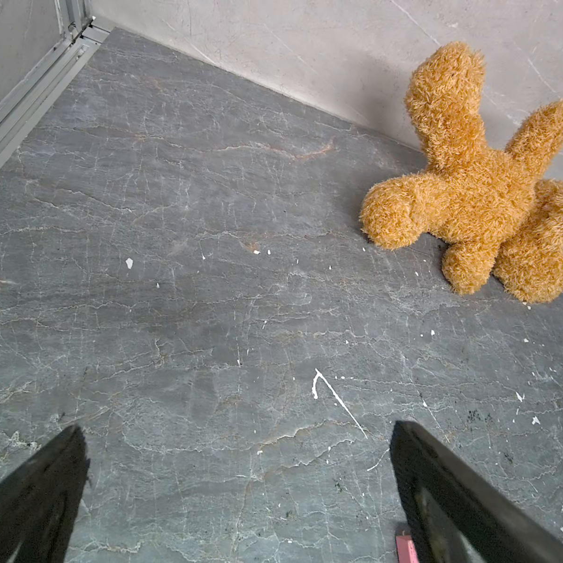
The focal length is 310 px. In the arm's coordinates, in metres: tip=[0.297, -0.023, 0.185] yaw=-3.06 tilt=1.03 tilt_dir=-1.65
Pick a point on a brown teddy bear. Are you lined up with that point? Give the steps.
Brown teddy bear: pixel (557, 247)
Going straight down, the gripper lands at: (185, 460)
Offset right in the picture ~ 0.374 m
Offset up in the picture ~ 0.187 m
Picture right, in the arm's axes = (cos(yaw), sin(yaw)) = (cos(-3.06), sin(-3.06)) = (-0.997, -0.082)
Picture up, in the arm's axes = (-sin(yaw), cos(yaw)) = (0.082, -0.997)
Move = offset right * picture right + offset up * picture up = 0.374 * (-0.997, -0.082) + 0.187 * (0.082, -0.997) = (-0.358, -0.217) m
Target = tip + move = (0.297, -0.023) + (-0.358, -0.217) = (-0.061, -0.240) m
Distance to move = sqrt((-0.358)**2 + (-0.217)**2) = 0.419 m
Lined up (within 0.02 m)? 0.419 >= 0.02, so no
